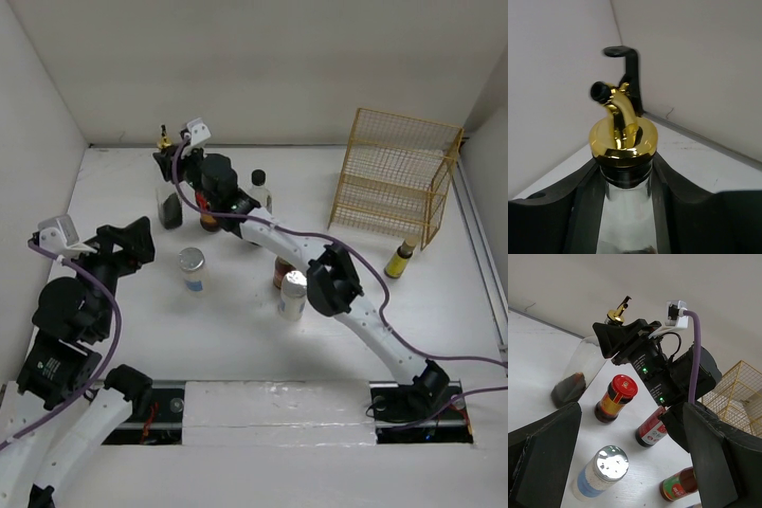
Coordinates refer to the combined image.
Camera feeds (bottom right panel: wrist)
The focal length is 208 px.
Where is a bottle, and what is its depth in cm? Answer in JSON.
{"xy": [582, 367], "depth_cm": 44.4}
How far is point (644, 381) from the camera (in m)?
0.366
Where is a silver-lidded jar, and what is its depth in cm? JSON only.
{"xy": [601, 468], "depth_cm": 32.3}
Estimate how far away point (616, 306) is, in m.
0.666
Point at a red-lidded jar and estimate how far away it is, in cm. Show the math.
Location: (617, 396)
Edges: (606, 391), (624, 406)
Span in the image = sqrt((624 - 606)^2 + (406 - 391)^2) = 23 px
True span ≈ 5.4 cm
Distance = focal length * true span / span in the image = 208 * 5.4 / 23 = 48.8 cm
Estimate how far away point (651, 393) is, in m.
0.365
